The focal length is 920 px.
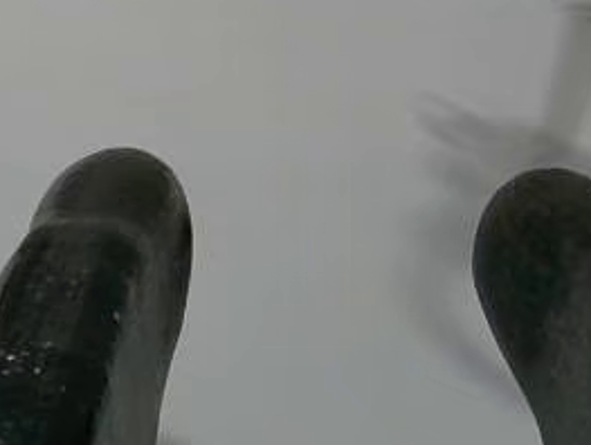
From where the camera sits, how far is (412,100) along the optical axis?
28.2cm

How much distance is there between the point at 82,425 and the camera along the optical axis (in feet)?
0.202

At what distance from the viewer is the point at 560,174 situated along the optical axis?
0.328 ft

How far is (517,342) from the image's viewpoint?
0.319ft

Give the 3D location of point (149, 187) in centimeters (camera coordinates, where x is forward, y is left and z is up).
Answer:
(9.0, 1.4, 0.4)

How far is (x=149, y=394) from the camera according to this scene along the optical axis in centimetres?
8.1

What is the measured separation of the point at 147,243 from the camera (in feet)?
0.259

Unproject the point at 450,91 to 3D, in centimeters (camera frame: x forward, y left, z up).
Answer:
(28.8, -4.9, 4.2)

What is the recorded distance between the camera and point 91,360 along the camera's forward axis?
65 mm

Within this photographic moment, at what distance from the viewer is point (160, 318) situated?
84 mm

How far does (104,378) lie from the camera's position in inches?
2.54
